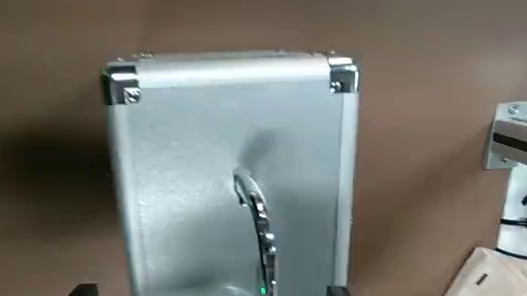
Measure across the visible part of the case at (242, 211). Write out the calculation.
Actual size: about 15.0 cm
Edges: (123, 227), (351, 197)
Size in the image = sqrt((351 - 123)^2 + (227 - 197)^2) = 230 px
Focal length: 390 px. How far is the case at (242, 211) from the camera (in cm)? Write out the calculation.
Distance = focal length * actual size / size in the image = 390 * 15.0 / 230 = 25.4 cm
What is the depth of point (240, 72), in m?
0.23
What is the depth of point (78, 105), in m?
0.36
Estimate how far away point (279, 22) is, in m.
0.37
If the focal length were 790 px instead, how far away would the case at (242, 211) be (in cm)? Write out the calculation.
Distance = focal length * actual size / size in the image = 790 * 15.0 / 230 = 51.5 cm
